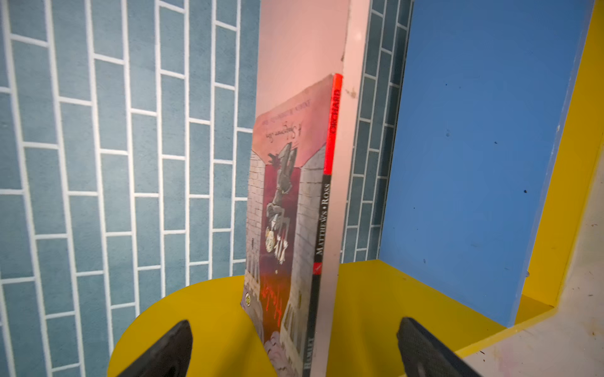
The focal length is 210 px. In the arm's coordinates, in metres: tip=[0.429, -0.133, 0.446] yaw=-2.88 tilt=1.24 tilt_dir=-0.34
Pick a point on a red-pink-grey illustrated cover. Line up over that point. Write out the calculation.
Red-pink-grey illustrated cover: pixel (281, 212)
Going straight down, the gripper lands at: (569, 269)
Gap right in the picture ≈ -0.052 m
Gap up in the picture ≈ 0.048 m
Picture right, in the arm's axes = (cos(yaw), sin(yaw)) = (cos(-2.88), sin(-2.88)) = (-0.966, -0.259)
Picture up, in the arm's axes = (-sin(yaw), cos(yaw)) = (0.259, -0.966)
Move = gap right × picture right + gap up × picture up = -0.052 × (-0.966, -0.259) + 0.048 × (0.259, -0.966) = (0.063, -0.033) m
Target = tip + move = (0.429, -0.133) + (0.063, -0.033) = (0.492, -0.166) m
Length of the move = √(0.063² + (-0.033)²) = 0.071 m
Lined up to begin with (within 0.02 m)? 0.071 ≥ 0.02, so no
